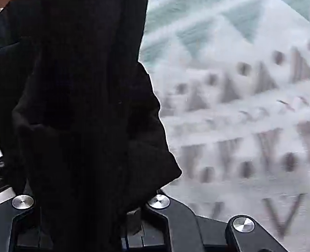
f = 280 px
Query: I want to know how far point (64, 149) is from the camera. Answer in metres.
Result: Roughly 0.088 m.
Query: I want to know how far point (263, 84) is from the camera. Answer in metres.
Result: Roughly 0.306 m.
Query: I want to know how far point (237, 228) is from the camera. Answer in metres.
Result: Roughly 0.081 m.
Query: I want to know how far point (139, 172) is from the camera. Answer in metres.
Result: Roughly 0.100 m.
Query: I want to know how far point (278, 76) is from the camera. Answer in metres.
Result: Roughly 0.296 m.
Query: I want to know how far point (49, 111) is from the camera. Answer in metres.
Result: Roughly 0.089 m.
